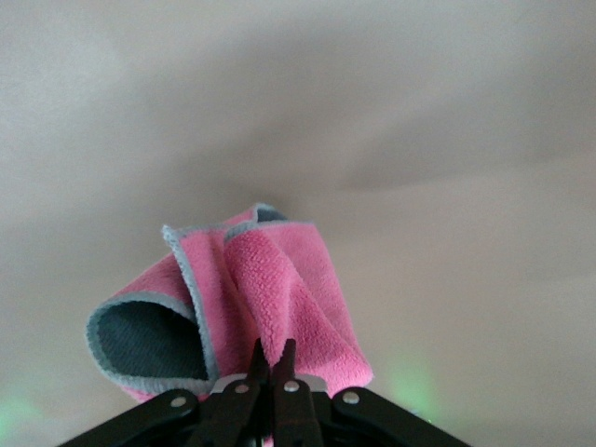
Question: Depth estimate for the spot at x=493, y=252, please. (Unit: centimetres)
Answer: 43.2 cm.

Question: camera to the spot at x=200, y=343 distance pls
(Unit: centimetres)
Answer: 18.1 cm.

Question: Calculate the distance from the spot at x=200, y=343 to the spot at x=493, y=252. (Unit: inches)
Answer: 14.9 in.

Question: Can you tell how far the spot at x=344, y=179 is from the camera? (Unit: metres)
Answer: 0.396 m.

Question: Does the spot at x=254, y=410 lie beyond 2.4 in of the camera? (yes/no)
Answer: Yes.

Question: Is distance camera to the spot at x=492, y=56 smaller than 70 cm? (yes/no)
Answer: Yes.

